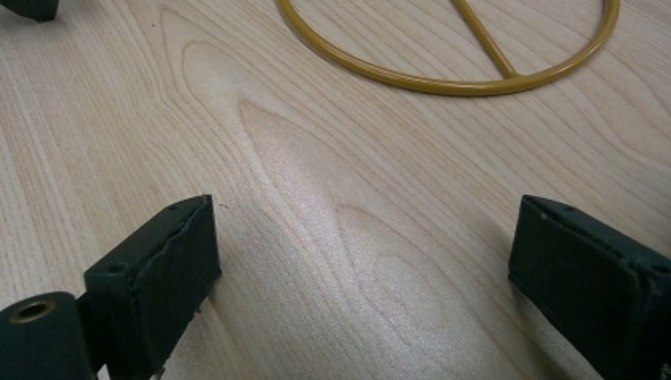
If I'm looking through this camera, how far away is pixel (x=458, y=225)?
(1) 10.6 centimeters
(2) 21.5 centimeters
(1) 10.6 centimeters
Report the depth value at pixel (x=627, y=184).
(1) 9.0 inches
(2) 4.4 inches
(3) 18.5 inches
(2) 4.4 inches
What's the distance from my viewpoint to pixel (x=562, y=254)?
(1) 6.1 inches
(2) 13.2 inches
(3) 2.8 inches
(3) 2.8 inches
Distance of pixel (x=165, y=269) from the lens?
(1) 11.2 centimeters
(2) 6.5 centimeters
(2) 6.5 centimeters
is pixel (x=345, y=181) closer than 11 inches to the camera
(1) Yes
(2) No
(1) Yes
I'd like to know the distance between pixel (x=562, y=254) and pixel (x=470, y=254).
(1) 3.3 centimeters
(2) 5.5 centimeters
(1) 3.3 centimeters
